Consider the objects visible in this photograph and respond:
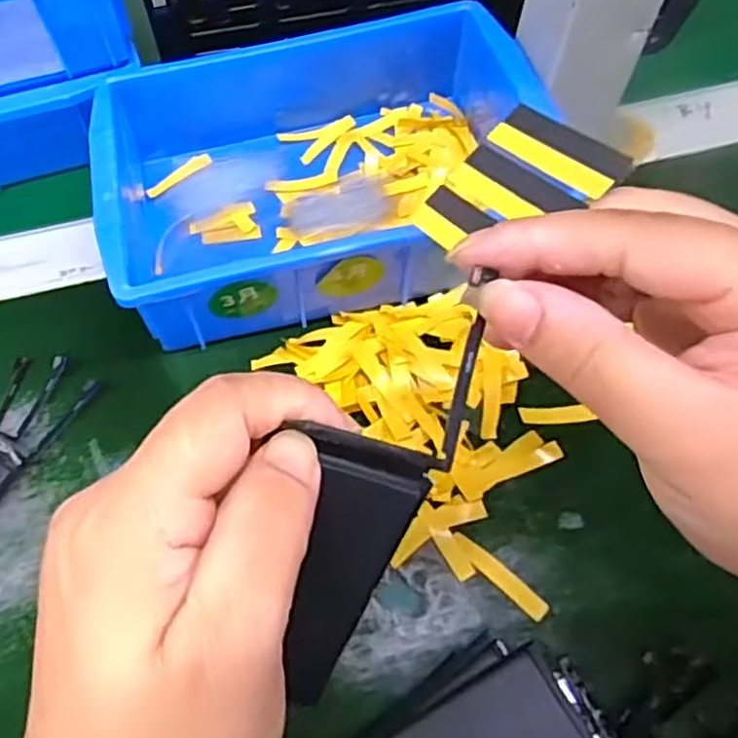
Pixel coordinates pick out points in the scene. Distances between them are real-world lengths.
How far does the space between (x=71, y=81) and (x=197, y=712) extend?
289mm

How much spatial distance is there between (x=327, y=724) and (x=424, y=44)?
30.4 cm

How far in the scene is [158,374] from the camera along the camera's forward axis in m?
0.310

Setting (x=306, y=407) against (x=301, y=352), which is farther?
(x=301, y=352)

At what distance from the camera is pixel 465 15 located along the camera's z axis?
33.2cm

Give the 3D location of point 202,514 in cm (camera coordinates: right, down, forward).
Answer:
(-3.7, 3.1, 15.9)

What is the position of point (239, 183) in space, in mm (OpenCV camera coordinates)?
(-68, -97, 352)

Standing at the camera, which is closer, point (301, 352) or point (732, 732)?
point (732, 732)

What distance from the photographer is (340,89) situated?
1.187 ft

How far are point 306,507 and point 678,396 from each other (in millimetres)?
83

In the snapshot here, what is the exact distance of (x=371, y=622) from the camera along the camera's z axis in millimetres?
276

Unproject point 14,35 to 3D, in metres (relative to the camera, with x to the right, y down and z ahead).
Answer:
(-0.162, -0.152, 0.285)

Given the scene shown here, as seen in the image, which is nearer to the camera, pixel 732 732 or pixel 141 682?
pixel 141 682

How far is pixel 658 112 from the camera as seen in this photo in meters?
0.398

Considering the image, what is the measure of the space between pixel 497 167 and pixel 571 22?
12.1 centimetres

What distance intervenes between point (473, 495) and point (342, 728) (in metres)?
0.092

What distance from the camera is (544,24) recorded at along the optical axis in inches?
11.83

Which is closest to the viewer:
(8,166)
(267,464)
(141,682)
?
(141,682)

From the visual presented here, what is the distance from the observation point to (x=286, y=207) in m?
0.346

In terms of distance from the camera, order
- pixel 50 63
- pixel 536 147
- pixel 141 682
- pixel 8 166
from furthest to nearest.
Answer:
pixel 8 166
pixel 50 63
pixel 536 147
pixel 141 682

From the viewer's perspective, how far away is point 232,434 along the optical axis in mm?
163

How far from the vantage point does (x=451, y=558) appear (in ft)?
0.936

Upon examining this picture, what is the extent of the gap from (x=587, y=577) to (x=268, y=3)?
278 mm
